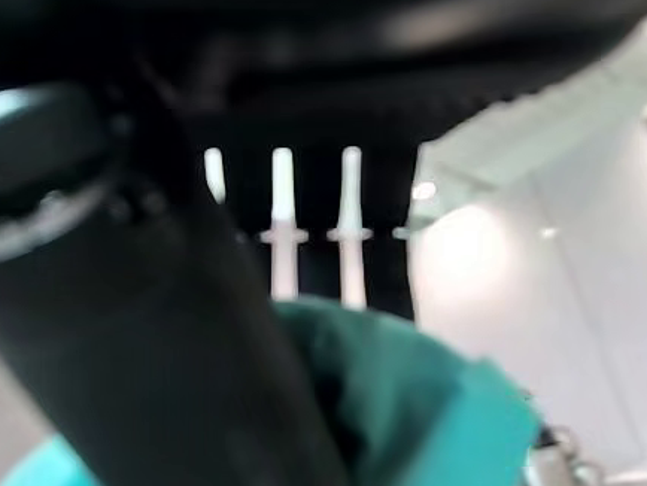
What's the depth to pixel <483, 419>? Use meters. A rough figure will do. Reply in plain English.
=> Looks like 0.09 meters.
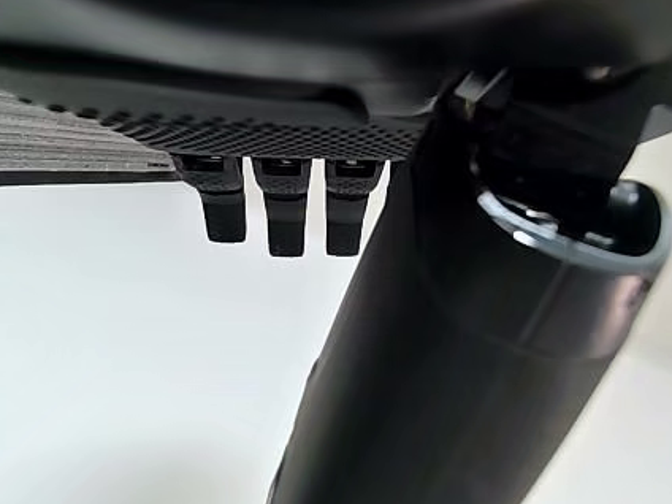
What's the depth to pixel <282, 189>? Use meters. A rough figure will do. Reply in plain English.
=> Looks like 0.18 meters.
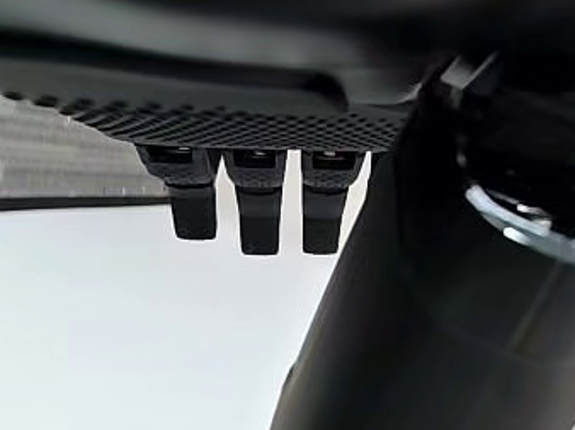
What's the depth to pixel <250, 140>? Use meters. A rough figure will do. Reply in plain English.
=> Looks like 0.10 meters.
